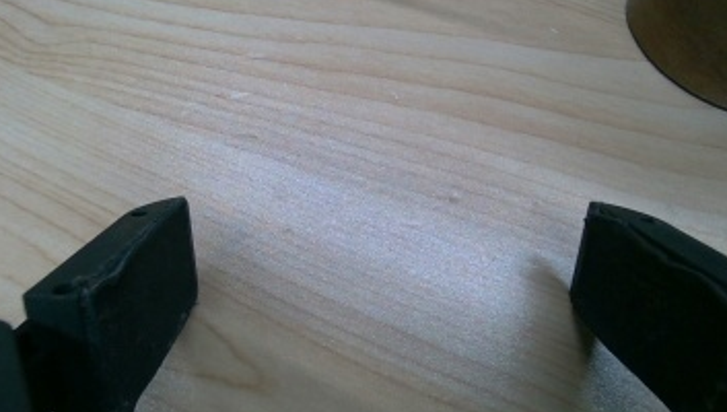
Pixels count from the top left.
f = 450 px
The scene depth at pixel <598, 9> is 6 inches.
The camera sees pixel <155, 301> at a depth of 3 inches.
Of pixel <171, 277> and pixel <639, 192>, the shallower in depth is pixel <171, 277>.
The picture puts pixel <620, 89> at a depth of 5 inches.
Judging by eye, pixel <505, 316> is 4 inches from the camera.
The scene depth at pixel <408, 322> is 4 inches.
